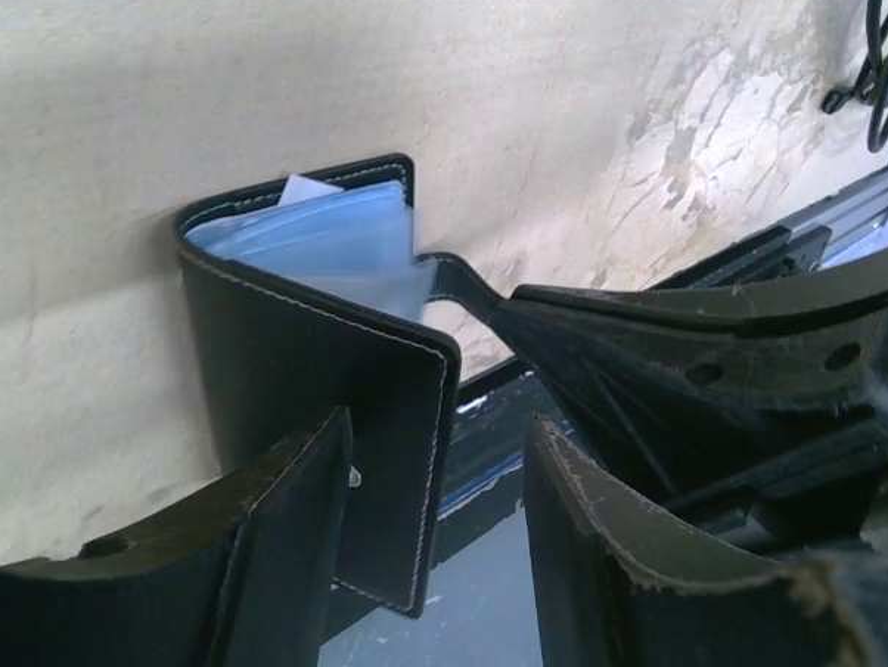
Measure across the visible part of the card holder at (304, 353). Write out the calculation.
Real span ≈ 9.4 cm
Opposite edges: (172, 226), (437, 507)
Apparent span = sqrt((437 - 172)^2 + (507 - 226)^2) = 386 px
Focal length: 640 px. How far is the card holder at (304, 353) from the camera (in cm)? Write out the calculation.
Distance from the camera = focal length * real span / apparent span = 640 * 9.4 / 386 = 15.6 cm
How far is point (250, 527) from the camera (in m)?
0.079
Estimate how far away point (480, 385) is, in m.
0.299
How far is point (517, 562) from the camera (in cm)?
42.6
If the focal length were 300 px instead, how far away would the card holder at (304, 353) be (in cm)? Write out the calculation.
Distance from the camera = focal length * real span / apparent span = 300 * 9.4 / 386 = 7.3 cm
